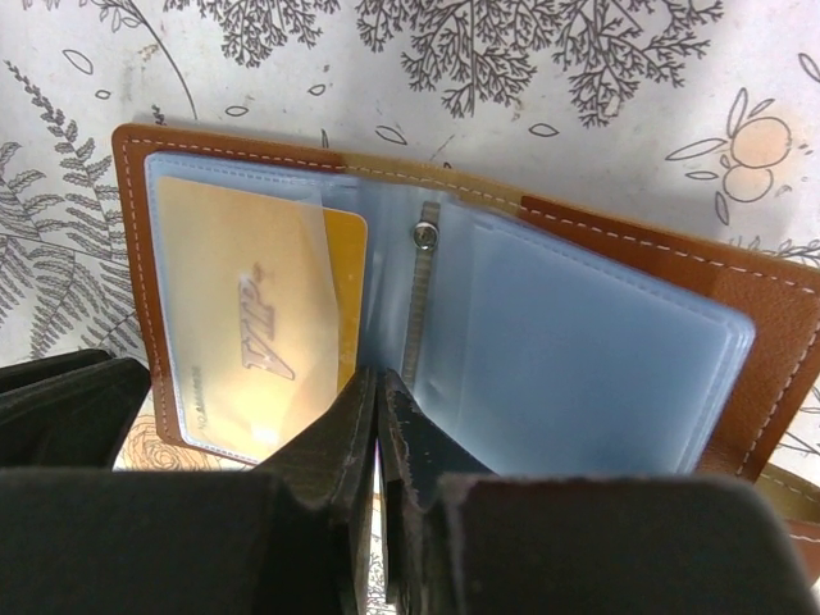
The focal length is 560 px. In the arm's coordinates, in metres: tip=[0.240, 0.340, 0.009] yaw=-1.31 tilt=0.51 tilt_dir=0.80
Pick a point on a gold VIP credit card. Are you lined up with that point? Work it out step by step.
Gold VIP credit card: at (241, 308)
Spot straight below the gripper: (381, 372)
Error right in the image ~ -0.034 m
Error up in the image ~ 0.019 m
Image right, in the arm's axes = (cos(yaw), sin(yaw)) = (cos(-1.31), sin(-1.31)) = (0.258, -0.966)
Image up, in the arm's axes = (-sin(yaw), cos(yaw)) = (0.966, 0.258)
Move = error right * image right + error up * image up = -0.034 * (0.258, -0.966) + 0.019 * (0.966, 0.258) = (0.010, 0.038) m
Target = tip + move = (0.240, 0.340) + (0.010, 0.038) = (0.250, 0.378) m
Length of the move = sqrt(0.010**2 + 0.038**2) = 0.039 m
Lined up (within 0.02 m)? 0.039 >= 0.02, so no
